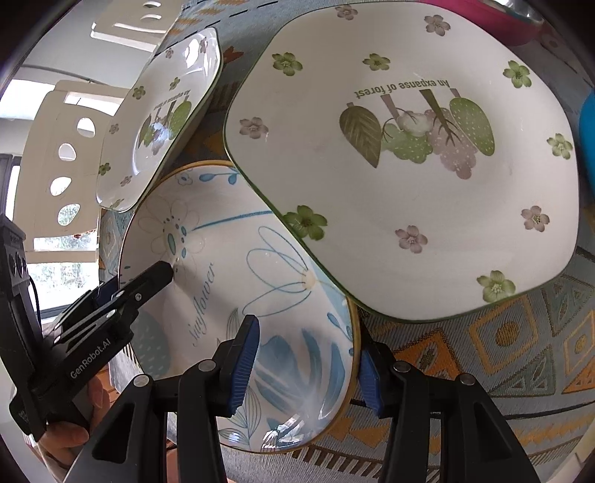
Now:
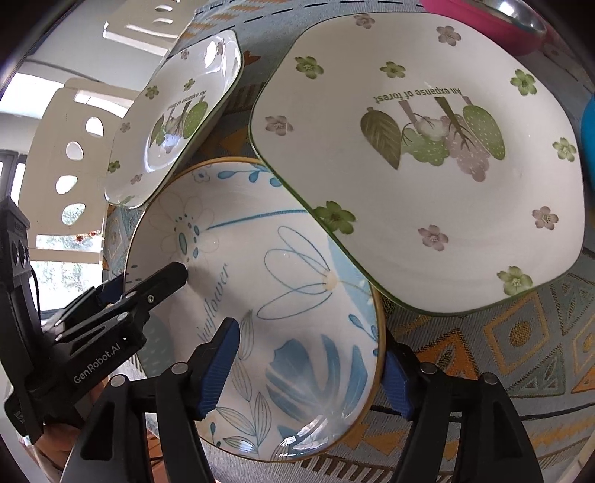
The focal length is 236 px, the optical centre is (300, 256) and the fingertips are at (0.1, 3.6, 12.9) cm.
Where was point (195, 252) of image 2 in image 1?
[183, 252]
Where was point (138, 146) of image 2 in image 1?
[127, 148]
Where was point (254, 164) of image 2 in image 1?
[231, 167]
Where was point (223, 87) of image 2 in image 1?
[204, 87]
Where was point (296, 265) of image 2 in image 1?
[277, 265]
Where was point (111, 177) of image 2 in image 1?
[102, 180]
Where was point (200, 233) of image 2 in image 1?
[187, 233]
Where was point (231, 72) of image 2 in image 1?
[212, 71]
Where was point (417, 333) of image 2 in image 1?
[397, 332]
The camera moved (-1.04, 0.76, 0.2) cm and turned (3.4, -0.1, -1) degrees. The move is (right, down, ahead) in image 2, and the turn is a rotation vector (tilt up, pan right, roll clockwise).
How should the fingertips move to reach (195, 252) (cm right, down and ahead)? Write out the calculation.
Same point in image 1: (183, 252)
Lens distortion: too large to triangulate
Depth ≈ 15.6 cm
Right of the camera ≈ -7.5 cm
Down from the camera ≈ -0.3 cm
Offset = (right, down, depth) − fingertips = (-7.5, -0.3, 15.6) − (0.1, 3.6, 12.9) = (-7.6, -3.9, 2.7) cm
Between the fingers? no
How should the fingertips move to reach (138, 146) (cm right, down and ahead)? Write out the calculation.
Same point in image 1: (127, 148)
Lens distortion: too large to triangulate
Depth ≈ 17.0 cm
Right of the camera ≈ -16.0 cm
Down from the camera ≈ -10.8 cm
Offset = (right, down, depth) − fingertips = (-16.0, -10.8, 17.0) − (0.1, 3.6, 12.9) = (-16.1, -14.4, 4.1) cm
Between the fingers? no
